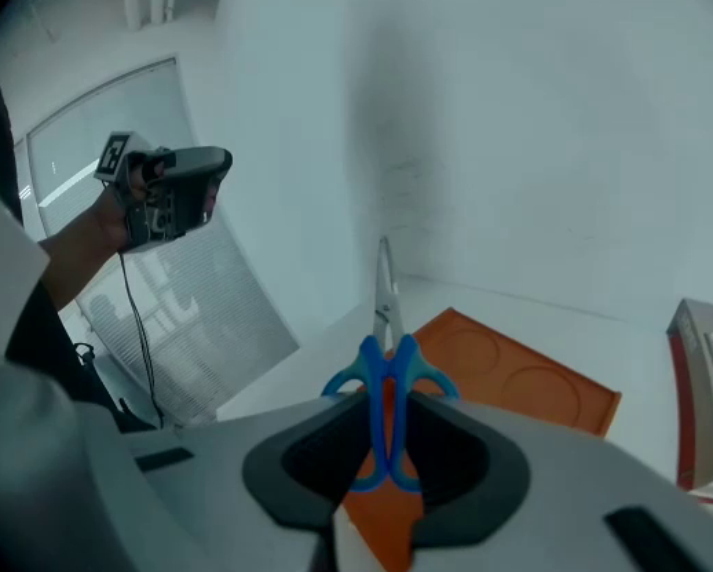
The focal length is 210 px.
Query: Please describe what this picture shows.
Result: The picture shows a gripper at a pair of scissors with blue handles, with an orange tray on a white surface behind them, a red and white object at the right, and a person's hand holding a dark device with a cable at the left, in front of a window with blinds.
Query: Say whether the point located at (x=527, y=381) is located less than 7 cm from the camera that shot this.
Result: no
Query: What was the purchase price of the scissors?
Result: The price of the scissors cannot be determined from the photo.
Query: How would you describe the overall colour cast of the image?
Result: The image has a cool, bluish-green cast.
